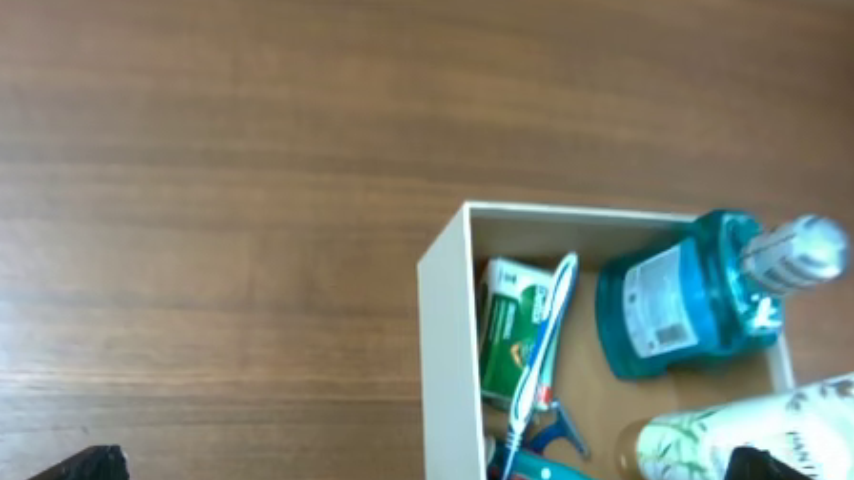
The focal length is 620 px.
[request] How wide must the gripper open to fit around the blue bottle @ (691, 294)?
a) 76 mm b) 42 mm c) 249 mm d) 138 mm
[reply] a
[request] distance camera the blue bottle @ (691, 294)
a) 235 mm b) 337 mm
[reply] b
